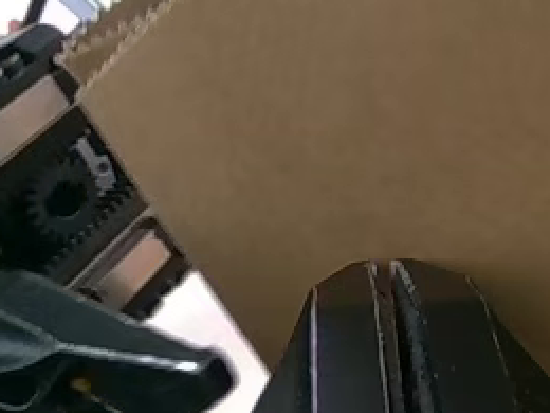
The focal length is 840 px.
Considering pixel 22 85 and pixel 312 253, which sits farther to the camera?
pixel 22 85

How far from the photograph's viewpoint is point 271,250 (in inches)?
4.20

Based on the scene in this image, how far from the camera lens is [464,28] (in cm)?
8.6

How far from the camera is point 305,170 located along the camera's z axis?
10.1 centimetres

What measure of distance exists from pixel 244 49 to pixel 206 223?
0.02 metres

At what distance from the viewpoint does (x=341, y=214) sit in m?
0.10

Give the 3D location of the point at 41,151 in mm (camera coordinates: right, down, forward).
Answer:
(-40, -9, 147)

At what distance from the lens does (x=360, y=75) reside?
0.09 meters

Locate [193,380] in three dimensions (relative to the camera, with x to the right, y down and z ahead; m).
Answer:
(-0.011, 0.023, 0.111)

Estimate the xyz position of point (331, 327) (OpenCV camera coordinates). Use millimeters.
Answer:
(6, 12, 84)

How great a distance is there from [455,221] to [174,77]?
0.124 ft

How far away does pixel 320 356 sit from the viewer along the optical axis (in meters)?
0.08

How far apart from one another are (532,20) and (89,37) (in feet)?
0.23

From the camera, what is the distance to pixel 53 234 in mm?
152

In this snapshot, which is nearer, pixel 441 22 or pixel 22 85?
pixel 441 22

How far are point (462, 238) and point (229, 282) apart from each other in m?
0.03

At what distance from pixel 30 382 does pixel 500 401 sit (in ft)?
0.24

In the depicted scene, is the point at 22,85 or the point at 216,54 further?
the point at 22,85

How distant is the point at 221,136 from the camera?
0.10m

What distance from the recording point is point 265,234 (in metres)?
0.11
